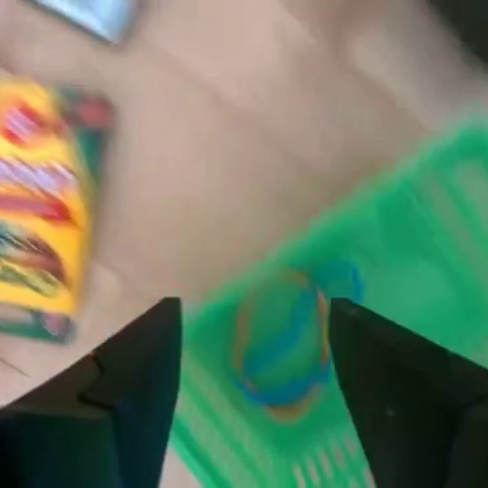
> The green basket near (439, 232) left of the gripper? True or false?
False.
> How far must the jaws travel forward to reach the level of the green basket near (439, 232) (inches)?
3.7
